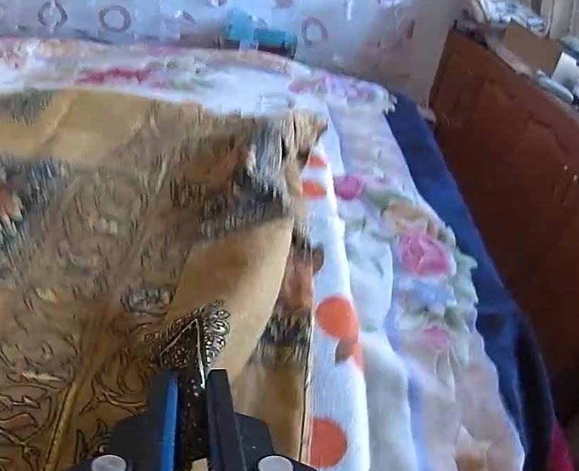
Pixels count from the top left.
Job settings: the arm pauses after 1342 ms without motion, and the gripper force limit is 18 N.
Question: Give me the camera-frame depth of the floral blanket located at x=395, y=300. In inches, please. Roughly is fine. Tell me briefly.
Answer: About 24 inches from the camera.

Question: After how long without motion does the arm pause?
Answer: The arm pauses after 1342 ms without motion.

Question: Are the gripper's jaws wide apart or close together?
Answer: The gripper's jaws are close together.

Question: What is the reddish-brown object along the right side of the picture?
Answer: A piece of wooden furniture

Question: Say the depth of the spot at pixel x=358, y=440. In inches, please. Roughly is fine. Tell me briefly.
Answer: Roughly 6 inches from the viewpoint.

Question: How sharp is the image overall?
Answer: Somewhat soft and blurry

